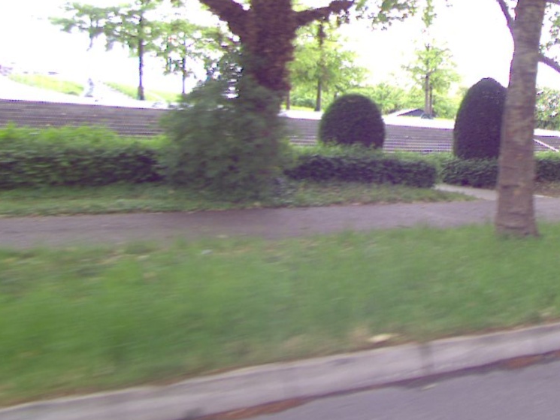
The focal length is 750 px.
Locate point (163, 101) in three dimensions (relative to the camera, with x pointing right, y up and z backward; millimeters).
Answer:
(-2273, 2081, -15195)

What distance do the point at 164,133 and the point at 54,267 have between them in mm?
7852

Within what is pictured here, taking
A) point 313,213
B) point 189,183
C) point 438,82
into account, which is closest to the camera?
point 313,213

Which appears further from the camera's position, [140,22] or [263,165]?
[140,22]

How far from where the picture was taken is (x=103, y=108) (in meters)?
27.4

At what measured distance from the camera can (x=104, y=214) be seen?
12.6 metres

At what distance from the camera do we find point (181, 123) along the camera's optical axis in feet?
47.2

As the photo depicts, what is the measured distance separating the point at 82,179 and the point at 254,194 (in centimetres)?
327

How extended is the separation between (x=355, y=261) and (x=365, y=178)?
40.7ft

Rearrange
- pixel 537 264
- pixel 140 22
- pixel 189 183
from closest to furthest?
pixel 537 264
pixel 189 183
pixel 140 22

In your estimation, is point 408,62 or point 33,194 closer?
point 33,194

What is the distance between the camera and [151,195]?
14.5 meters

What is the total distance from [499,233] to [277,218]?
4036mm

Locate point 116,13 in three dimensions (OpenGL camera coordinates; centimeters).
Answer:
(-820, 959, -3877)

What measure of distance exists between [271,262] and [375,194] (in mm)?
8796

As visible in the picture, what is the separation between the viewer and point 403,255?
7.75 metres

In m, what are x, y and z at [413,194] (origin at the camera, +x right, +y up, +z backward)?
(3.11, 0.35, -17.16)

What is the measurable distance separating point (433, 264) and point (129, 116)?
2156 centimetres

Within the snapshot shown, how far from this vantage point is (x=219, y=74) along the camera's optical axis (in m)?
14.4

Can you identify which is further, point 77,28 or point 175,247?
point 77,28

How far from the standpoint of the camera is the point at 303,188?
16749 mm

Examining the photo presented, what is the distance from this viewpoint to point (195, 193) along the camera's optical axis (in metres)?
14.5

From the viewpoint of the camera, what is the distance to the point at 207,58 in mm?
14025
